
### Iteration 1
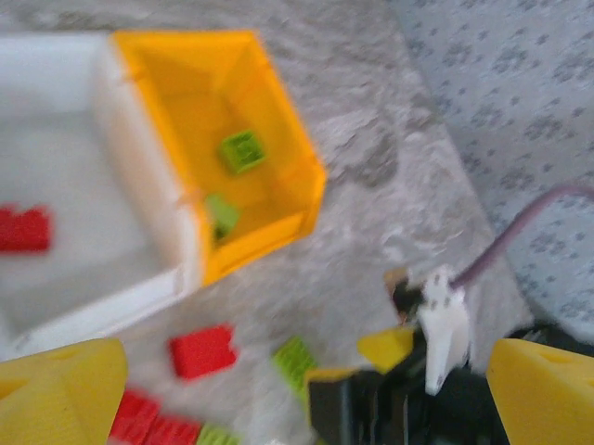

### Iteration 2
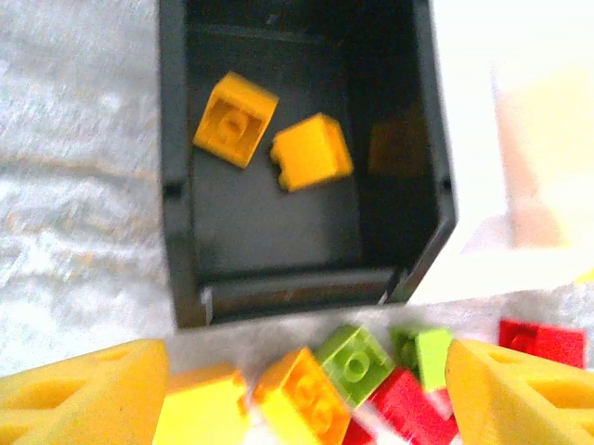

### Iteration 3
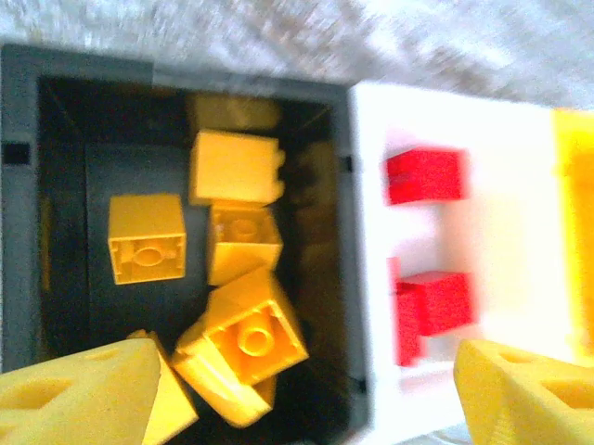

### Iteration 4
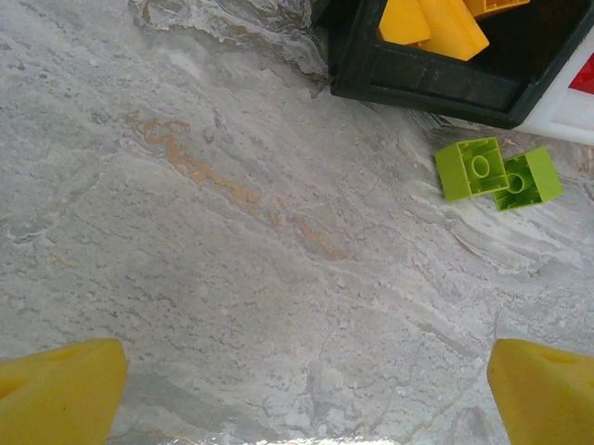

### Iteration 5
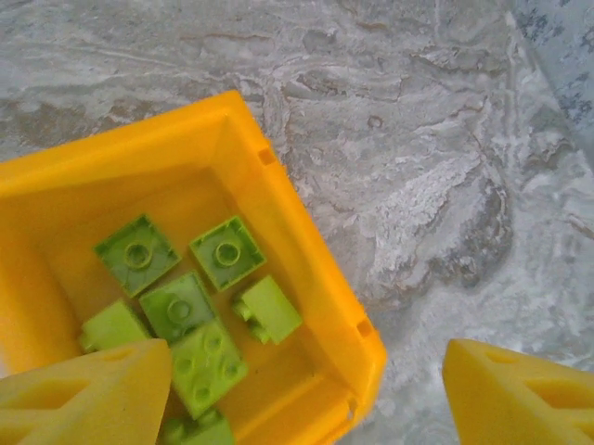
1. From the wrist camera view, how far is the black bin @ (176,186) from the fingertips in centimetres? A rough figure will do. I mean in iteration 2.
7 cm
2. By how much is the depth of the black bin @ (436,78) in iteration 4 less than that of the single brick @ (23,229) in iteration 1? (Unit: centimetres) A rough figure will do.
4 cm
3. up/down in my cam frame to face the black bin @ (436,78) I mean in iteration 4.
up
